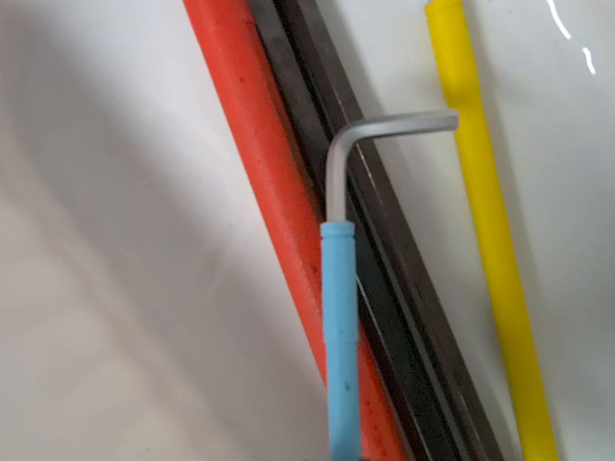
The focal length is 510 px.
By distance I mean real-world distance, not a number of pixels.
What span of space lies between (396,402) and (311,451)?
3.0 centimetres

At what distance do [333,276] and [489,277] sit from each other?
0.195 feet

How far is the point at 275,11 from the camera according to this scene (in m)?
0.122

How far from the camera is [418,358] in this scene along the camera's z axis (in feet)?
0.419

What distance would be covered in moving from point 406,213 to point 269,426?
0.067 m

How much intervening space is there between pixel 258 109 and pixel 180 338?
63mm

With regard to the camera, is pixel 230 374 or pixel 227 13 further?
pixel 230 374

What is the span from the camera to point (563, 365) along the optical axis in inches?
5.14

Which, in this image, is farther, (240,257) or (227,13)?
(240,257)

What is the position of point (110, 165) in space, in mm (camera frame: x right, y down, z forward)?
(-52, -17, 140)

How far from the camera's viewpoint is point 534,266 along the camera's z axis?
0.129 metres

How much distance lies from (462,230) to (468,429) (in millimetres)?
47

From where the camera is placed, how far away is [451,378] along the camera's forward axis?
0.414 ft

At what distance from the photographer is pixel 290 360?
0.141 metres

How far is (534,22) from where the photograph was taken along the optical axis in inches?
4.77

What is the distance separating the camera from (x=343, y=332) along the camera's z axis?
0.275 ft

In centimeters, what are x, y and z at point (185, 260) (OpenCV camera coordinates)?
(-3.2, 0.7, 14.1)

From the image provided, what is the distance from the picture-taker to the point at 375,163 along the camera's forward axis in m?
0.125

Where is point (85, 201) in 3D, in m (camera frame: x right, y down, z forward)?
(-0.059, -0.008, 0.143)

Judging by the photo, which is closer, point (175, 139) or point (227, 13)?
point (227, 13)

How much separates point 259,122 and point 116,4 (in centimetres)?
5.3
